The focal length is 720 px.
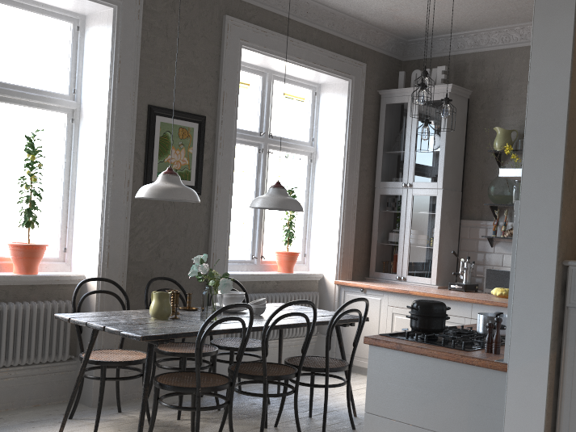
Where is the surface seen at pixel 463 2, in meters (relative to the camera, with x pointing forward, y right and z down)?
(5.94, 1.46, -1.78)

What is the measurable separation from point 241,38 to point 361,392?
3064mm

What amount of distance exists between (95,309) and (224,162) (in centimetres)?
154

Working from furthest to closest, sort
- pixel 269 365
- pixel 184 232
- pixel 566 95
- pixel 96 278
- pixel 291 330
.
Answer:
1. pixel 291 330
2. pixel 184 232
3. pixel 96 278
4. pixel 269 365
5. pixel 566 95

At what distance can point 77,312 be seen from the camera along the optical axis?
4.74m

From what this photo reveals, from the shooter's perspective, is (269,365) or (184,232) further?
(184,232)

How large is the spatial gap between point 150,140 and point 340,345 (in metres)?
2.02

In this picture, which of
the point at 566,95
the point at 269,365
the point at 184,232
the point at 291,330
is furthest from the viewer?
the point at 291,330

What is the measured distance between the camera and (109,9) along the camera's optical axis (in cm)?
515

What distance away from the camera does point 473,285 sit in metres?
6.41

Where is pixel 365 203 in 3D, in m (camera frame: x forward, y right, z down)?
(7.14, 0.78, -0.12)

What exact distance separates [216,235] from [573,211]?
11.5ft

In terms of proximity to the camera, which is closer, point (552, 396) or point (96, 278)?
point (552, 396)

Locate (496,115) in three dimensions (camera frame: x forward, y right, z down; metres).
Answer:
(6.66, 1.97, -0.95)

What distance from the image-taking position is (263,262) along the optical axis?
6.73 meters

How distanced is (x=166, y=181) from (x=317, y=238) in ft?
9.76

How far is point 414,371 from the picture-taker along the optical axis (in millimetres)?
3134

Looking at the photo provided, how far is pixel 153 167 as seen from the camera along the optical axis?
5373 mm

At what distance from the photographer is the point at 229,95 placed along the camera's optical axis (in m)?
5.82

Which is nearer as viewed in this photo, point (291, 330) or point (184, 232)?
point (184, 232)

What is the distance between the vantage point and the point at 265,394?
4238mm

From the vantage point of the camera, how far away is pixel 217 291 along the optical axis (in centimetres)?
440

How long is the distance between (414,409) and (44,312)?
287 centimetres
